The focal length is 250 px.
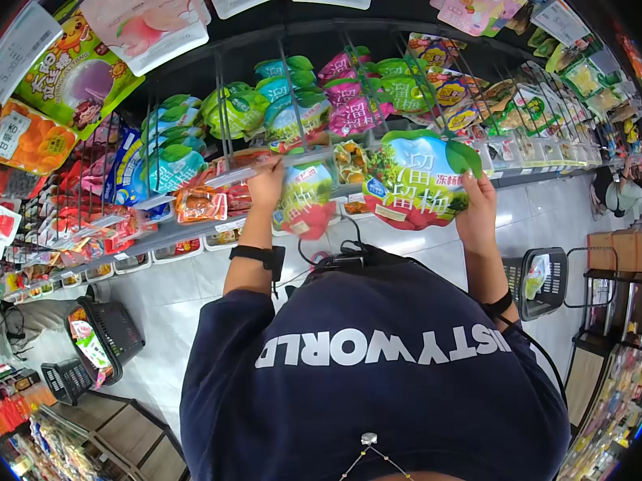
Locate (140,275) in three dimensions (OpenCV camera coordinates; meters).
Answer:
(-1.288, 0.254, 1.404)

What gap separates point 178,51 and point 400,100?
1.618 feet

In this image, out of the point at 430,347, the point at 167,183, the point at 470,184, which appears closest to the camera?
the point at 430,347

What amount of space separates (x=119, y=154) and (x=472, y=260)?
2.386 ft

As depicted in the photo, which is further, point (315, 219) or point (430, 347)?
point (315, 219)

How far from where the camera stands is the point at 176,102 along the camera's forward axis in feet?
1.435

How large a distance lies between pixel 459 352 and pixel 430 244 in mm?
1591

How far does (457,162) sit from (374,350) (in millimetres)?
243

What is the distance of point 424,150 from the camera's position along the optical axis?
0.267m

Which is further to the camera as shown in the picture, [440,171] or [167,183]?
[167,183]

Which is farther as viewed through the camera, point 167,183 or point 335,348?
point 167,183

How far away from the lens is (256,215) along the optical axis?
424mm

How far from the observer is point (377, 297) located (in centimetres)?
23.5

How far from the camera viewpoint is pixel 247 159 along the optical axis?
71.4cm

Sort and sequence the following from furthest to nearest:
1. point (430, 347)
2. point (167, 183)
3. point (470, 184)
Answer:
point (167, 183), point (470, 184), point (430, 347)

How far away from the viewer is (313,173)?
454 mm

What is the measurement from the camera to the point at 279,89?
1.468 feet

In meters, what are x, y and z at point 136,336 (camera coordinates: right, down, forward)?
(-1.318, 0.691, 1.306)

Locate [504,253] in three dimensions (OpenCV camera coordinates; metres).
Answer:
(1.467, 0.098, 1.571)

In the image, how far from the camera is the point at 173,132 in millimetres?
437

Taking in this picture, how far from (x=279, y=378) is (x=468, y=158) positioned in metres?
0.317

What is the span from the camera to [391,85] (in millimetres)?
472

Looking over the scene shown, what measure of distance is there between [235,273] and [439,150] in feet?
1.138
